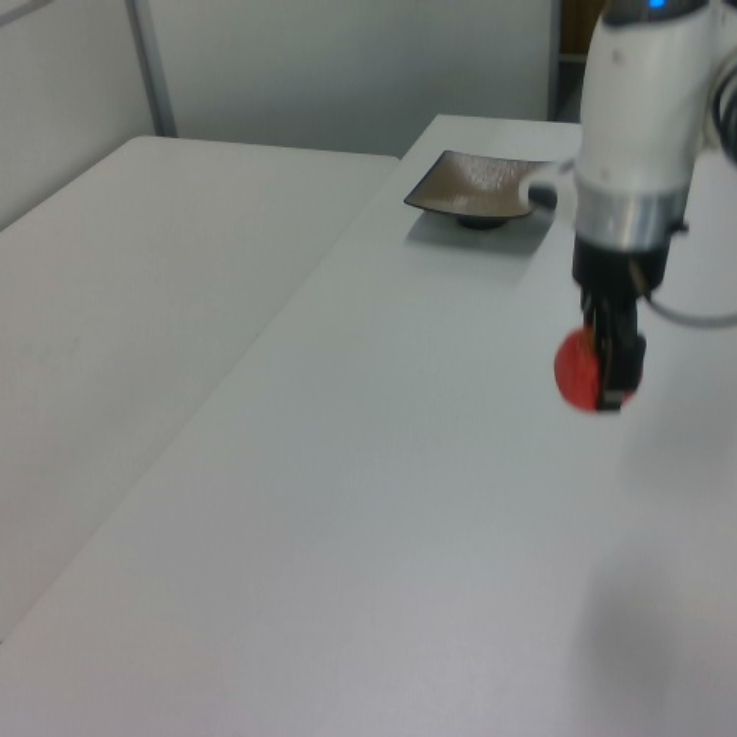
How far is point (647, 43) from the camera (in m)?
0.62
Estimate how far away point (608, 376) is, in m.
0.77
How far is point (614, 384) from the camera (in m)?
0.78
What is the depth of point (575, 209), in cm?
73.1
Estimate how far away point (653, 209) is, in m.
0.70
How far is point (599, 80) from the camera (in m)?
0.66
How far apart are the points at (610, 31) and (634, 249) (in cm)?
17.9
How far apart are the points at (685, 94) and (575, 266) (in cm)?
17.5
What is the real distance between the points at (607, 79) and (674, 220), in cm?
12.8
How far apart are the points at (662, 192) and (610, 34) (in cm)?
12.2
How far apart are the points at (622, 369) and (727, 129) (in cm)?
20.5
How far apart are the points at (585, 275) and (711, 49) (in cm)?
19.5
